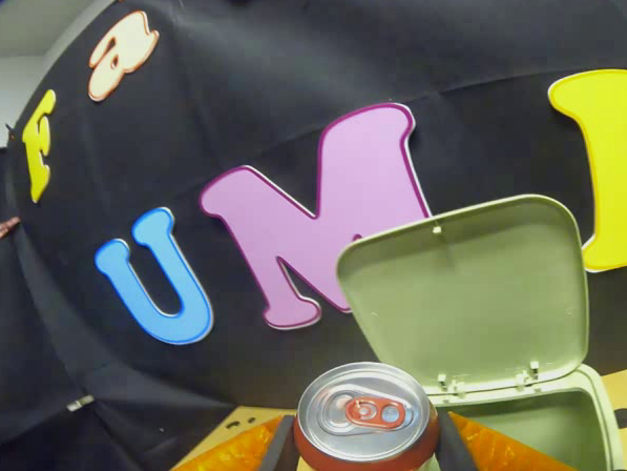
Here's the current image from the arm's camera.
[INFO] the pop can near x=366, y=435 or the green garbage bin near x=530, y=435 farther away: green garbage bin
[INFO] the point at x=549, y=416 camera distance (inches): 9.1
[INFO] farther of the point at x=529, y=266 and the point at x=253, y=240: point at x=253, y=240
[INFO] real distance the green garbage bin near x=530, y=435 to the pop can near x=366, y=435 (inches): 11.8
[INFO] the point at x=215, y=415 vs the point at x=179, y=139 farther: point at x=215, y=415
[INFO] est. distance the point at x=253, y=240 to the point at x=250, y=104 (inches): 9.0
[INFO] range to the point at x=489, y=336 (inches): 9.1
[INFO] depth reading for the point at x=250, y=104 (inches): 17.4
